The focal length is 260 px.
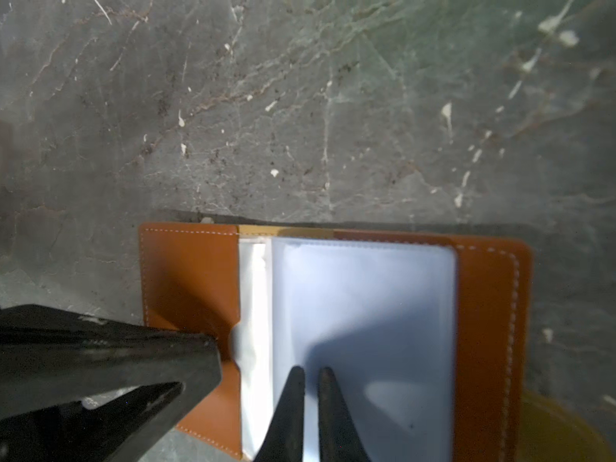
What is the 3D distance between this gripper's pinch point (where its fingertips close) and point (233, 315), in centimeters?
4.3

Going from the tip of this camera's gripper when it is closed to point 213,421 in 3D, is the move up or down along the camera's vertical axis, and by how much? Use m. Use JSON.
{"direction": "down", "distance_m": 0.036}

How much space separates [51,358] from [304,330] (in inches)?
3.17

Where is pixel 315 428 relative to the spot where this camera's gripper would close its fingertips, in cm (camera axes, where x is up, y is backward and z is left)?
(-2.0, -0.4, -0.2)

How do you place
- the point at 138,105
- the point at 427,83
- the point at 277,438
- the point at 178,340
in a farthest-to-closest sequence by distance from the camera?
the point at 138,105 → the point at 178,340 → the point at 427,83 → the point at 277,438

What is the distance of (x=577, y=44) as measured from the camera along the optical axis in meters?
0.069

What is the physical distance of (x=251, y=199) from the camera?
0.380ft

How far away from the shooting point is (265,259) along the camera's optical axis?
0.107m

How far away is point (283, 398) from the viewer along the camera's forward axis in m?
0.076

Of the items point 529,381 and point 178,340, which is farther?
point 178,340

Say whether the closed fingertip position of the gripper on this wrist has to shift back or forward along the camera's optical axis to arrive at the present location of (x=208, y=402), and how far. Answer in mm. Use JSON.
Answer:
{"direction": "forward", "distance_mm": 33}

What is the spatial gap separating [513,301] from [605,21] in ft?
0.236

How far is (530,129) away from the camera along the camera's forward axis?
74mm

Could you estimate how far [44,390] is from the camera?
78 mm

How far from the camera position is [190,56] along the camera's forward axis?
12.6 cm

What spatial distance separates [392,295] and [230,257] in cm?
7.0

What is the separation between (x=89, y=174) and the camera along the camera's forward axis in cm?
16.7

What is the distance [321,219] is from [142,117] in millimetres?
117

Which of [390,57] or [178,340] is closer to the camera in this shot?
[390,57]

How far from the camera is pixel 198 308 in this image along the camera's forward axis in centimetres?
12.5

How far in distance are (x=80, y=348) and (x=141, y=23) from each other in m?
0.150

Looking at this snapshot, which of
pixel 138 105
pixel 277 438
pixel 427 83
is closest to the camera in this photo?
pixel 277 438

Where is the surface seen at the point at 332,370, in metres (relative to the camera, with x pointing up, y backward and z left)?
(-0.047, -0.092, -0.009)

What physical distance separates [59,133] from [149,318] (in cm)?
14.1

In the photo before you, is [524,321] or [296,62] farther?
[296,62]

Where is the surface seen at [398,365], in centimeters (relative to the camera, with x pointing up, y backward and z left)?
(-4.2, -8.4, -3.0)

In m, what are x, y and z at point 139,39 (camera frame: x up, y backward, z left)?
(0.097, -0.141, 0.090)
